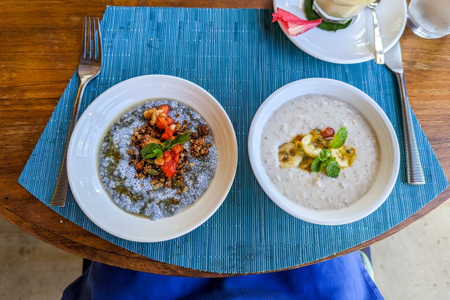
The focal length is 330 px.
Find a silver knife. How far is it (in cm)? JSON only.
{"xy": [407, 118], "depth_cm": 36.5}
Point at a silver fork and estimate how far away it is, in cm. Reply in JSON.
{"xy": [85, 77], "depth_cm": 37.1}
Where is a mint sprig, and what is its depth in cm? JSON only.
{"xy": [163, 147], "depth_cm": 31.9}
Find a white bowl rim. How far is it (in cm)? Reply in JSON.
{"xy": [284, 200], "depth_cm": 29.8}
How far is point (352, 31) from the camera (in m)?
0.37
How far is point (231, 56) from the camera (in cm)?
38.7
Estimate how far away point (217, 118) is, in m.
0.34
